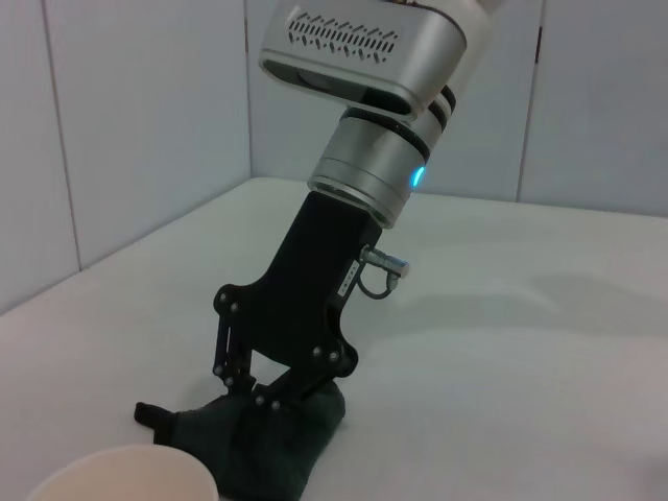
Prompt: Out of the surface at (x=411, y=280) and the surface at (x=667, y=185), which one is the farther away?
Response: The surface at (x=667, y=185), by depth.

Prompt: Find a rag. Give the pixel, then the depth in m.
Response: (x=261, y=448), 0.34 m

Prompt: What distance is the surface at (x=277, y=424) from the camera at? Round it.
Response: The surface at (x=277, y=424) sits about 0.34 m away.

